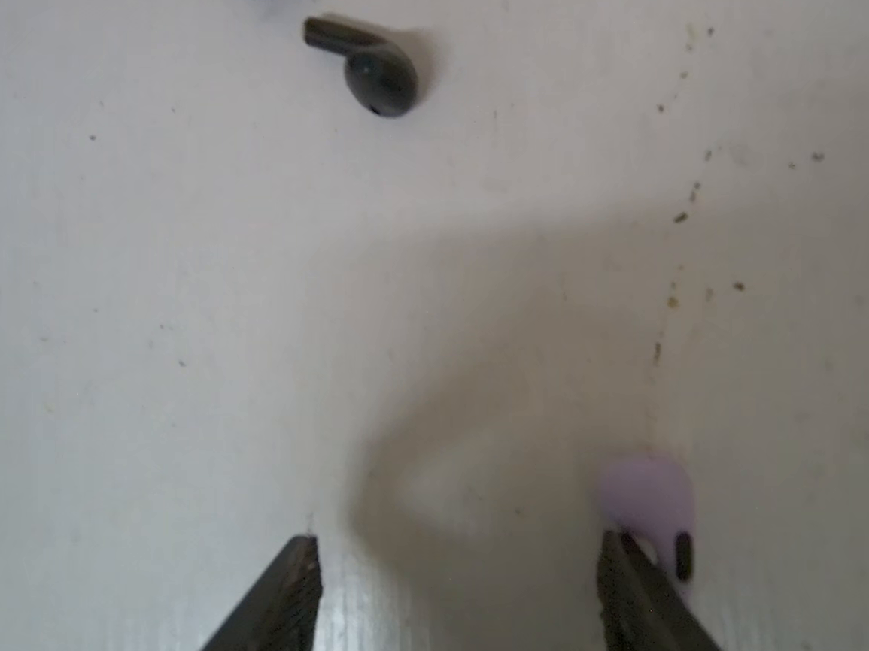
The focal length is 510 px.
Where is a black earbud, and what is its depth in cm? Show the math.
Pixel: (382, 80)
Endpoints: (345, 76), (385, 40)
Size in pixels = √((385 - 345)² + (76 - 40)²) = 54 px
Real size ≈ 1.1 cm
Distance = focal length × real size / size in pixels = 510 × 1.1 / 54 = 10.4 cm
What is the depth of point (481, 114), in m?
0.11
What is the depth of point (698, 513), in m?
0.10
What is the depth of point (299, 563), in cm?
8.1
